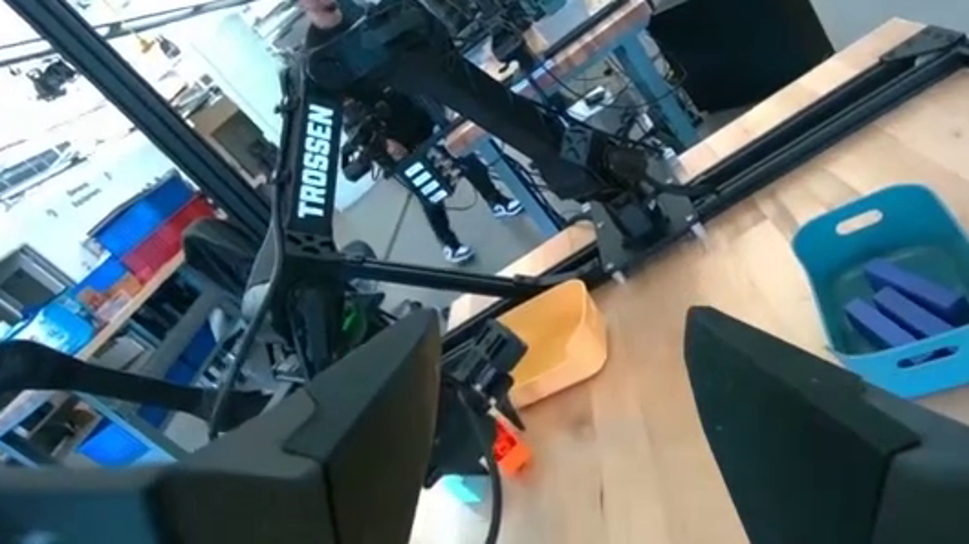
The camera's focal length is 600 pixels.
Input: How far left or right should I steer the arm to line up with the block near (x=931, y=295)?
Output: right by 270 mm
